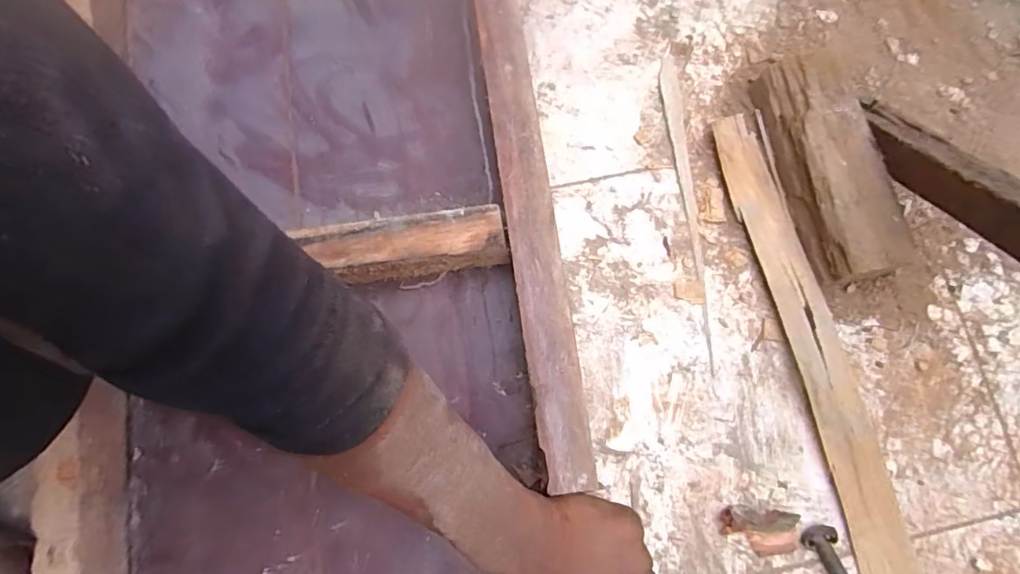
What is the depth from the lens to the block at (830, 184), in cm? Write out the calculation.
Edges: (788, 58), (871, 277)
Physical span across the view ~ 23.4 cm
Span in the image = sqrt((871 - 788)**2 + (277 - 58)**2) = 234 px
Focal length ~ 530 px
Distance from the camera = focal length * physical span / span in the image = 530 * 23.4 / 234 = 53.0 cm
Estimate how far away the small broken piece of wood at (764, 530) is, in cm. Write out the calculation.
Edges: (720, 527), (799, 538)
Physical span across the view ~ 7.2 cm
Span in the image = sqrt((799 - 720)**2 + (538 - 527)**2) = 80 px
Distance from the camera = focal length * physical span / span in the image = 530 * 7.2 / 80 = 47.7 cm
